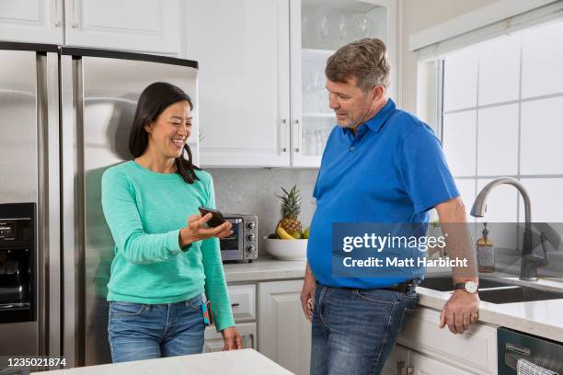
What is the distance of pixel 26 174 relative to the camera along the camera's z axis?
204 centimetres

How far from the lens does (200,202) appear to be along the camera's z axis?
1862mm

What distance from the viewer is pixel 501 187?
273 cm

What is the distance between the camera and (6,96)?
203cm

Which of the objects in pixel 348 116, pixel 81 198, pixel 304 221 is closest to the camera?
pixel 348 116

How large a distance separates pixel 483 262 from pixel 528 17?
100 cm

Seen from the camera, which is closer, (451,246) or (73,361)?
(451,246)

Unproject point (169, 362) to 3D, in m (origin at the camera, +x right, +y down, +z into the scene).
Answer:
(-0.22, 0.35, 1.19)

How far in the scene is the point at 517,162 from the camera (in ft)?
8.68

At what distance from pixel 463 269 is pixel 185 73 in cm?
129

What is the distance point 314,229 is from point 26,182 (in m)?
1.00

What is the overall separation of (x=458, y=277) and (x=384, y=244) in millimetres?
222

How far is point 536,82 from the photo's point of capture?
2553 mm

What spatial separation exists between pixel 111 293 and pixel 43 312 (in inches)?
19.3

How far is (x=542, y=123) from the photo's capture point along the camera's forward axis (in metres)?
2.53

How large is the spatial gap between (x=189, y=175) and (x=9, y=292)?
77 cm

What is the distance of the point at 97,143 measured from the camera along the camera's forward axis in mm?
2135

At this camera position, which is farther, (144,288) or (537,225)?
(537,225)

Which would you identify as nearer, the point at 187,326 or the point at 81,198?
the point at 187,326

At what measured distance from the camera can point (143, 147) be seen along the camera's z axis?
1.87 meters

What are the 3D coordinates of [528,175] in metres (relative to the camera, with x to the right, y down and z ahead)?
(1.06, -0.05, 2.58)

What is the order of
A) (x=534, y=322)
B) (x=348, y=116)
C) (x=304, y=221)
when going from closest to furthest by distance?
1. (x=534, y=322)
2. (x=348, y=116)
3. (x=304, y=221)

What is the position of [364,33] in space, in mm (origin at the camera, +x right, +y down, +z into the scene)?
(455, -842, 3275)
